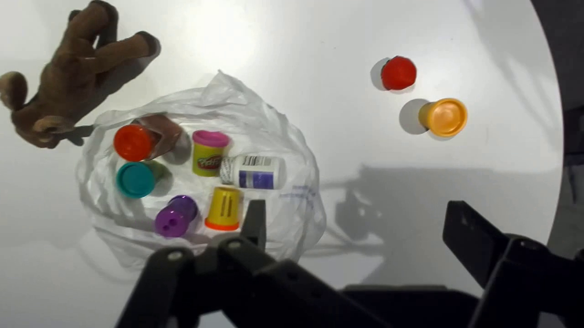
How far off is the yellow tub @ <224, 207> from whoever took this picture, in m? 0.477 meters
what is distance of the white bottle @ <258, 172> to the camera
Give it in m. 0.455 meters
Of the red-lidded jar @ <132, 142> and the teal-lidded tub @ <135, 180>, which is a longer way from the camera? The teal-lidded tub
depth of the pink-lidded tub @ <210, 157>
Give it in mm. 463 millimeters
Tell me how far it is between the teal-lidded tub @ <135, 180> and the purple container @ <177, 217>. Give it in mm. 77 millimeters
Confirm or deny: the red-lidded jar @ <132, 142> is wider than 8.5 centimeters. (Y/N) N
